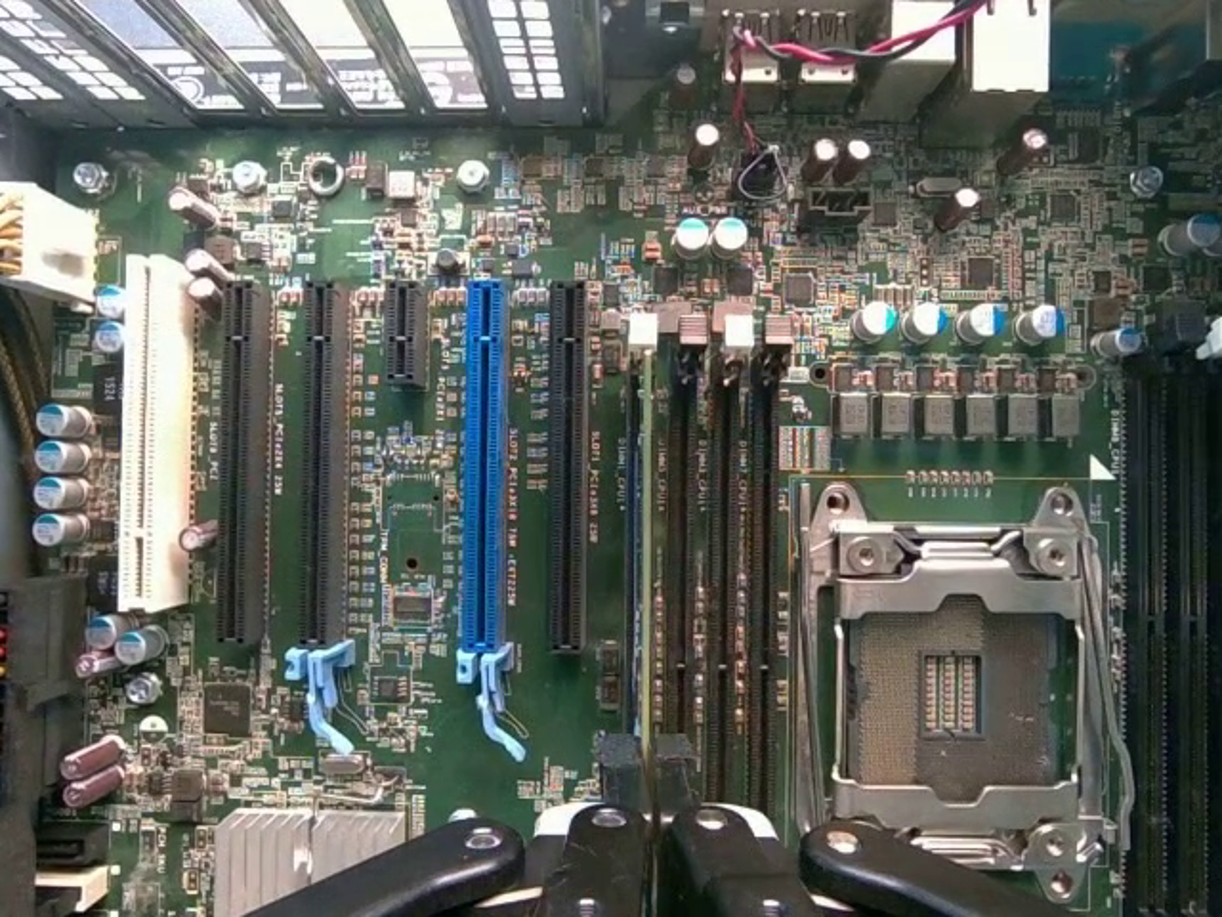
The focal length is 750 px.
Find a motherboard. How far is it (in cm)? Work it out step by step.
Location: (506, 467)
Edges: (48, 505), (1125, 502)
Apparent span = √((1125 - 48)² + (505 - 502)²) = 1077 px
Real span ≈ 27.3 cm
Distance = focal length × real span / apparent span = 750 × 27.3 / 1077 = 19.0 cm
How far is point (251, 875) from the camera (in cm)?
18.2
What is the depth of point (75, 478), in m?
0.192
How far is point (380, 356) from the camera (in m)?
0.195
